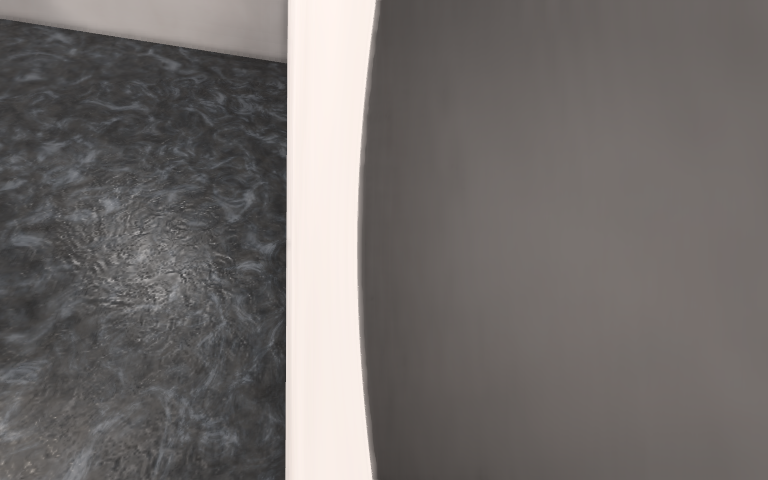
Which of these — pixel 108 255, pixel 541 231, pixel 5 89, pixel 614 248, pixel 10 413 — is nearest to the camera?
pixel 614 248

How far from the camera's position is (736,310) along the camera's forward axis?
7.9cm

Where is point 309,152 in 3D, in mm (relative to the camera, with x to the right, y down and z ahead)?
(-14, -16, 60)

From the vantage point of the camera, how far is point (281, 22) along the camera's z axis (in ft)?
4.82

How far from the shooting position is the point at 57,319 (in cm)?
77.7

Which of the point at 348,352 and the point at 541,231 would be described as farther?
the point at 541,231

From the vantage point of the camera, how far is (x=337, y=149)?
2.8 cm

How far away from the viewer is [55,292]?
808 mm

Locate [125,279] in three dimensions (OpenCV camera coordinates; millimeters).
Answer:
(-684, 104, 865)

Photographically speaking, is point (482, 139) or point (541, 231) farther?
point (482, 139)

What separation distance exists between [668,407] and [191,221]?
44.90 inches

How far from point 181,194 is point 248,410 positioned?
701 millimetres

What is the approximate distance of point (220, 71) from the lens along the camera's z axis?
145.6 cm

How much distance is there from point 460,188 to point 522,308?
8.5cm

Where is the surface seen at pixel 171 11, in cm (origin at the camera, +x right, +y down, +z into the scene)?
(-89.1, -95.8, 137.1)

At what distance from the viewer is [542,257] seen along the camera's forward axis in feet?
0.45

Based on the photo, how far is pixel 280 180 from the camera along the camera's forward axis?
3.892 feet

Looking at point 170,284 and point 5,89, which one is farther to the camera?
point 5,89

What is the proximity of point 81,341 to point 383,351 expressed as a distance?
32.37 inches

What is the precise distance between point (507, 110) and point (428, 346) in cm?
17.0

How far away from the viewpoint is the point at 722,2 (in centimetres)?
8.2

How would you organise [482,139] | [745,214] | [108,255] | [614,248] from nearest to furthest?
[745,214] < [614,248] < [482,139] < [108,255]
